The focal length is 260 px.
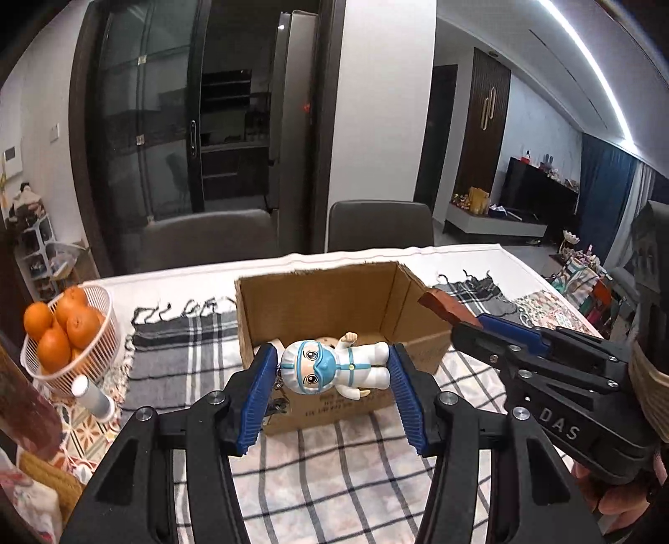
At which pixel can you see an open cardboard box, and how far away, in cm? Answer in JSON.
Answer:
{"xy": [322, 293], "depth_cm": 35.9}

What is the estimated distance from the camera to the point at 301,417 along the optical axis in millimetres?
272

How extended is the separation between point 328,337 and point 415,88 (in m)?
1.543

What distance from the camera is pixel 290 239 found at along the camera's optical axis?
5.959ft

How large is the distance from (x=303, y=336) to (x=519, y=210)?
12.489 feet

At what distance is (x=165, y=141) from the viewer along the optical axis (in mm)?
1041

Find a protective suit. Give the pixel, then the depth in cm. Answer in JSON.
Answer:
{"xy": [334, 370], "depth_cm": 10.9}

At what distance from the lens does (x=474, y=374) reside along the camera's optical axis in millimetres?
384

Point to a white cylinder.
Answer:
(92, 396)

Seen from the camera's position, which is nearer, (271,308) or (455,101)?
(271,308)

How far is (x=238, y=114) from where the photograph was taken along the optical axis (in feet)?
8.799

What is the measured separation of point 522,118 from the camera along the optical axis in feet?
6.775

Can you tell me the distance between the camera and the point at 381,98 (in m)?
1.158

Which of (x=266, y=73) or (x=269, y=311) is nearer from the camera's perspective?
(x=269, y=311)

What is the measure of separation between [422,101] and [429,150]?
179.8cm

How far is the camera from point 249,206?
285.9 cm

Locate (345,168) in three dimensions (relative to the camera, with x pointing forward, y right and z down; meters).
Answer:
(1.371, 0.080, -0.667)

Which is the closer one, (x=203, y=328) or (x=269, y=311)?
(x=269, y=311)

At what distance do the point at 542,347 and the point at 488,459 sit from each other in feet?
0.890

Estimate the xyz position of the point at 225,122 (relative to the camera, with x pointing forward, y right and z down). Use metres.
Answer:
(2.694, -1.400, -2.134)
